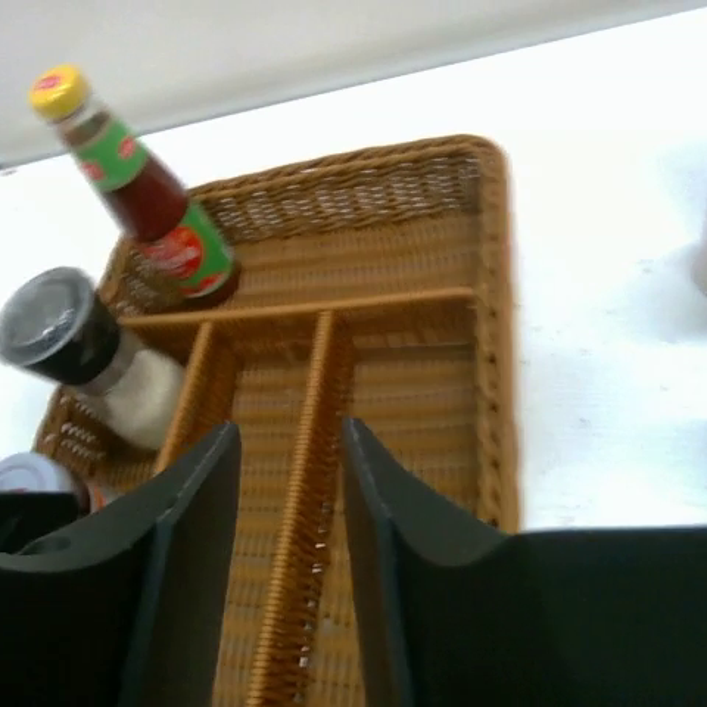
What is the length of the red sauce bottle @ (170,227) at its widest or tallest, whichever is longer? Approximately 19 centimeters
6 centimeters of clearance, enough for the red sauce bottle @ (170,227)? Yes
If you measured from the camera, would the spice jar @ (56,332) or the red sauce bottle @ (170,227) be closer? The spice jar
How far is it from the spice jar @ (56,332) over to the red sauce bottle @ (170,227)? Approximately 12 centimeters
